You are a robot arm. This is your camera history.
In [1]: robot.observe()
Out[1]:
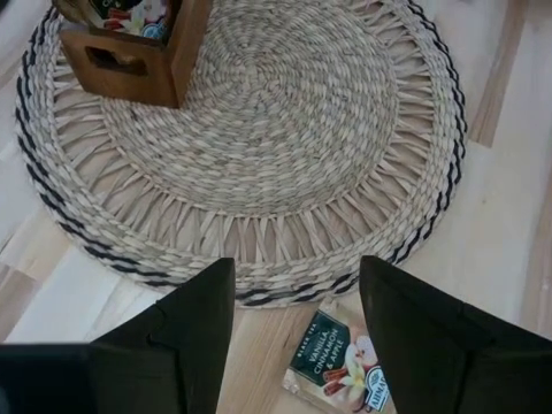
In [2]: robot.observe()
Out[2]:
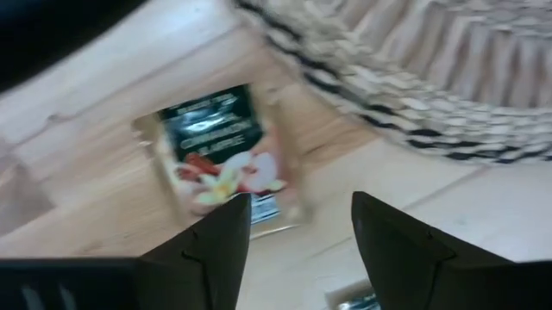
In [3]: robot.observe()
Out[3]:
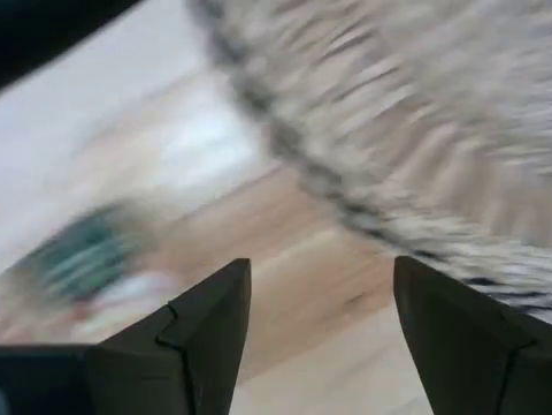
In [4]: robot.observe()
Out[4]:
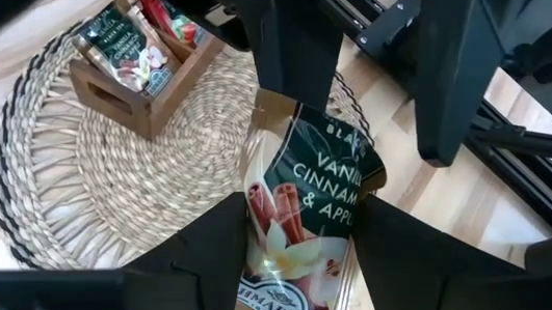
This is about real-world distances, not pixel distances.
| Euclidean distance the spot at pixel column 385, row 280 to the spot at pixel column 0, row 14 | 0.42 m. |
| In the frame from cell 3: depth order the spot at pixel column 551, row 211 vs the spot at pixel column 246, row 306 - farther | The spot at pixel column 551, row 211. |
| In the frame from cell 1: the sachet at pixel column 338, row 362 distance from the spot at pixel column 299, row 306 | 0.04 m. |
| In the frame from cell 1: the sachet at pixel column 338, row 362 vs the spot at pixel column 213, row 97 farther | The spot at pixel column 213, row 97. |
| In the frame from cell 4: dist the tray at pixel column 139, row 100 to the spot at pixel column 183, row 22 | 0.10 m. |
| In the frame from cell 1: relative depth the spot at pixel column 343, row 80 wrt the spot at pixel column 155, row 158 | 0.04 m. |
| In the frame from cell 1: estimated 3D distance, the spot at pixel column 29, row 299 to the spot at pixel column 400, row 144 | 0.30 m. |
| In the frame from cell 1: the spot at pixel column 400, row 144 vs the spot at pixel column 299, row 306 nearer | The spot at pixel column 299, row 306. |
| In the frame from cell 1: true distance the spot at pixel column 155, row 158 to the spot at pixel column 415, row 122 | 0.22 m. |
